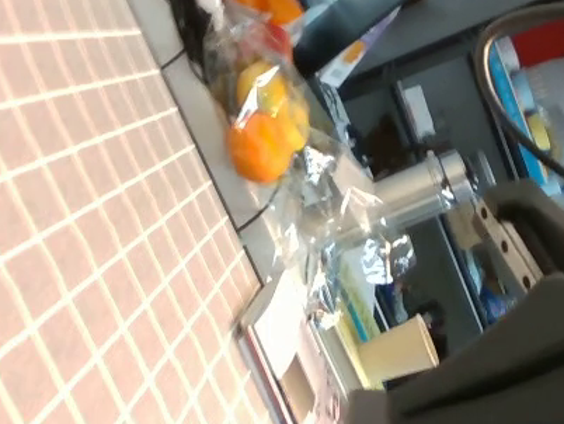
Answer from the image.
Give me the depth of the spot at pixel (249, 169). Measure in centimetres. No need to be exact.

98 centimetres

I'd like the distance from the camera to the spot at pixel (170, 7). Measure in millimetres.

1000 millimetres

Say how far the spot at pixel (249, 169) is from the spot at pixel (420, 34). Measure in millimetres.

1639 millimetres

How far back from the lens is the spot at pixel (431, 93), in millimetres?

2498 millimetres

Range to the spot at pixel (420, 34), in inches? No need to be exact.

98 inches

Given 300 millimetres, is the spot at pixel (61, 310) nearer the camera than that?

no

